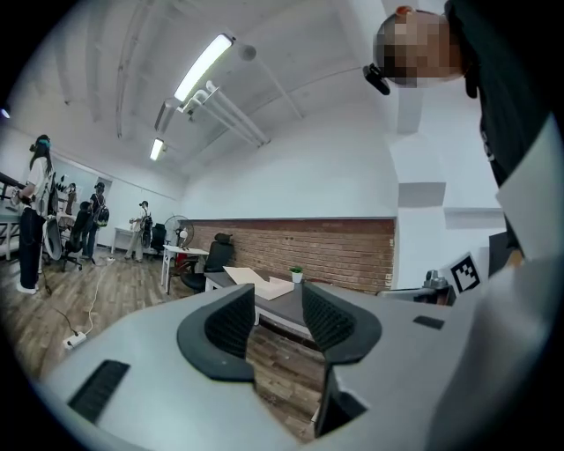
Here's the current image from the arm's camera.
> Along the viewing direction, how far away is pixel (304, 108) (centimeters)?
171.2
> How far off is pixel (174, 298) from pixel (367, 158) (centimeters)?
327.2
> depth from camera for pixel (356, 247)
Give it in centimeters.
118.7
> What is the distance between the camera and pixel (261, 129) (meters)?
2.215
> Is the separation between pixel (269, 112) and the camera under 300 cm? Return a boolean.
true
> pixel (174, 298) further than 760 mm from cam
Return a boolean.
true
